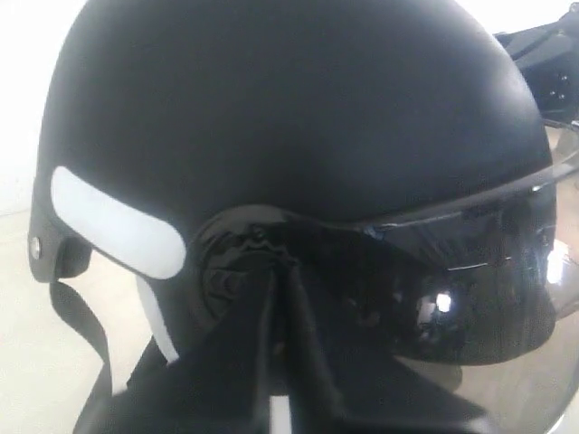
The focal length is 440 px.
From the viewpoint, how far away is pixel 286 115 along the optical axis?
13.3 centimetres

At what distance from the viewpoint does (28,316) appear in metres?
0.49

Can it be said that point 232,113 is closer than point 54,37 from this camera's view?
Yes

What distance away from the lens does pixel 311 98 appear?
0.434 ft

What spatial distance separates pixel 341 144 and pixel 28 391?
1.414ft

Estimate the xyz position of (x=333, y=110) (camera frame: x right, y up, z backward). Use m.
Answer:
(0.013, 0.025, -0.131)

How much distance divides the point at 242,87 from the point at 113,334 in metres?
0.43

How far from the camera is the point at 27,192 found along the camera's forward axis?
61.0 cm

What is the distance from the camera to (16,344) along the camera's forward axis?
455 mm

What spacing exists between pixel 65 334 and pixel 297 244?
439 mm

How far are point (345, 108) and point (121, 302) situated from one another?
0.47 metres

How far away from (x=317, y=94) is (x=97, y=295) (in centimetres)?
48.0

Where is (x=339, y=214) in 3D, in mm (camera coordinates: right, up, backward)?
(15, -5, -130)

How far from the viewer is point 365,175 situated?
12.9cm

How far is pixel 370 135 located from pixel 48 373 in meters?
0.44

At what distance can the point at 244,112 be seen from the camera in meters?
0.14

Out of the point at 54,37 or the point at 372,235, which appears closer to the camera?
the point at 372,235

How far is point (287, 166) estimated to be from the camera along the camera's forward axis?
132 mm

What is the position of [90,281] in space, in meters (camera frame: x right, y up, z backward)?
(-0.238, -0.102, -0.542)

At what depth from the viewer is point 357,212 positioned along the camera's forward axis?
12.9 cm
